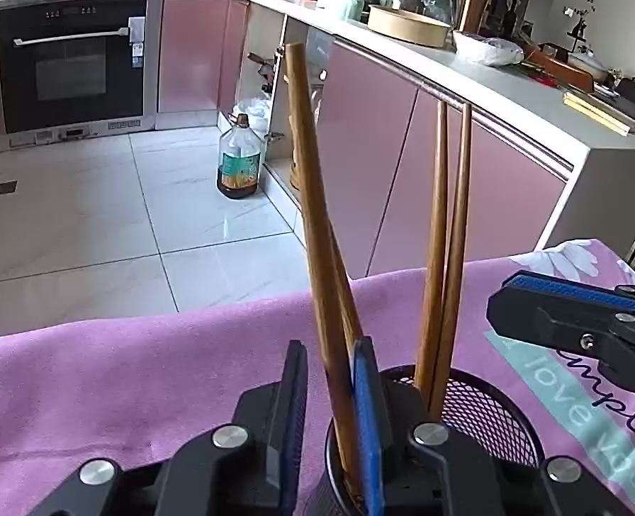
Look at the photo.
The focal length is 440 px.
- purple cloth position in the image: (6, 421)
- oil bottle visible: Yes
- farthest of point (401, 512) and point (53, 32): Point (53, 32)
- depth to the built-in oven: 1.69 metres
